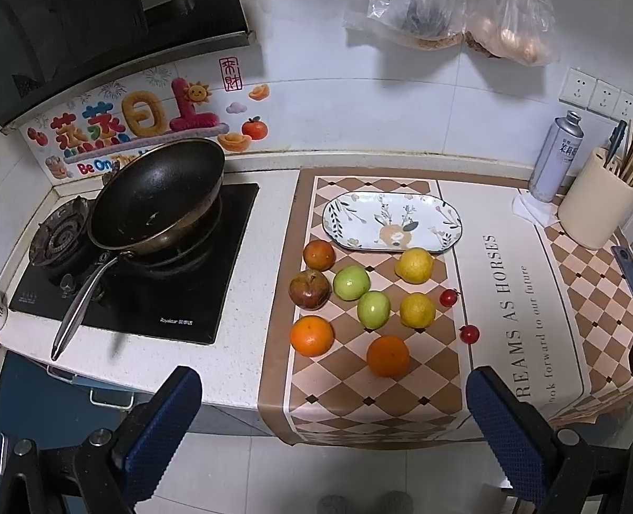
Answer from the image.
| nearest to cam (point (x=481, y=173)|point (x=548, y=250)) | point (x=548, y=250) |
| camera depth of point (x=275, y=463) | 1.025 m |
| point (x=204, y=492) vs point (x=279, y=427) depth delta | 0.472 m |
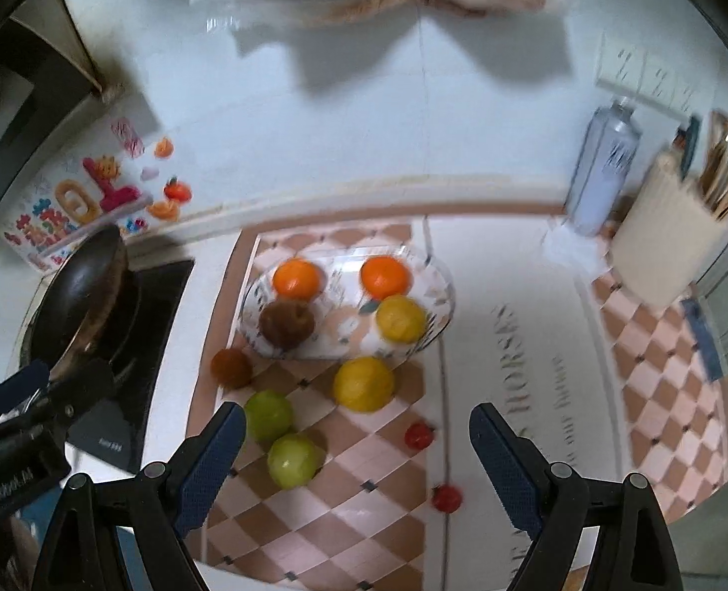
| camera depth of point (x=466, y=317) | 0.378 m |
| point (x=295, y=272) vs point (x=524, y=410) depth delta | 0.086 m |
